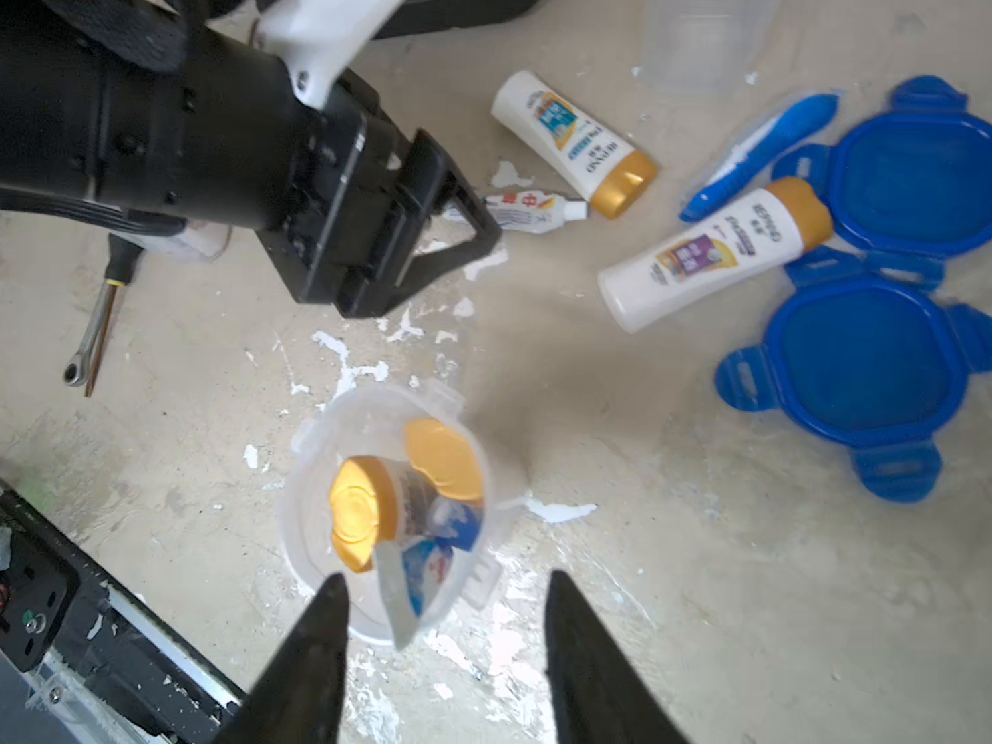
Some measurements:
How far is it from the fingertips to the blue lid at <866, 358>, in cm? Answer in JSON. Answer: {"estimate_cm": 26.5}
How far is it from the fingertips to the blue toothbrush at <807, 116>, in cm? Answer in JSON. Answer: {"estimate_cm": 32.4}
